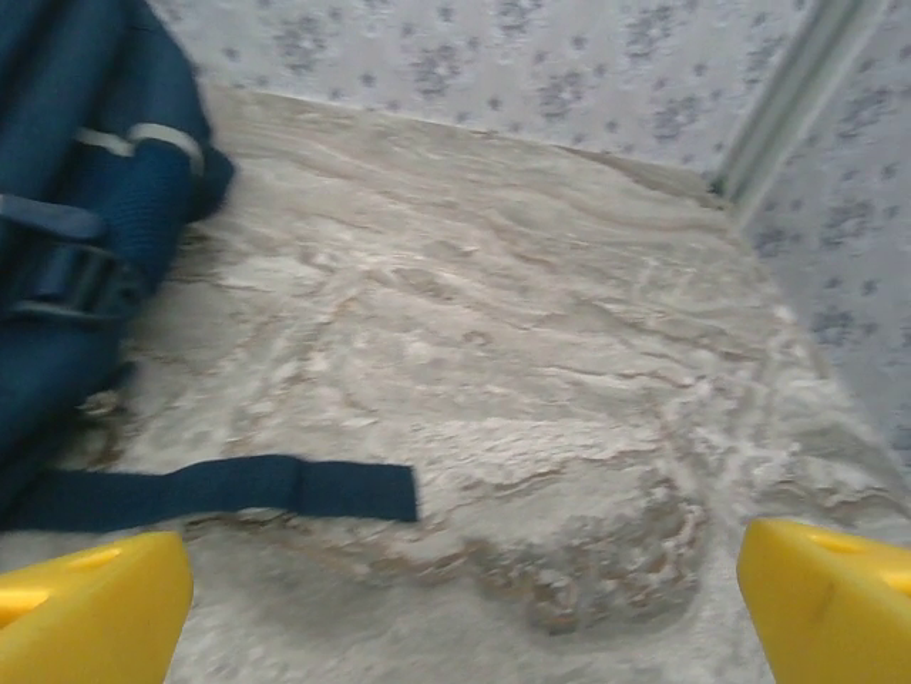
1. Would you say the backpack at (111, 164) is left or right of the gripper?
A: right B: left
B: left
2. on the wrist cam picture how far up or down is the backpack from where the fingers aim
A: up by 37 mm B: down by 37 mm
A: up by 37 mm
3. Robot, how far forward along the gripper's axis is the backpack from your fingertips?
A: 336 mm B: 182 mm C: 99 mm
B: 182 mm
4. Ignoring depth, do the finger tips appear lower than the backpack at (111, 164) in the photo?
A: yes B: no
A: yes
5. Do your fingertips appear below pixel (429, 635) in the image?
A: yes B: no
B: no
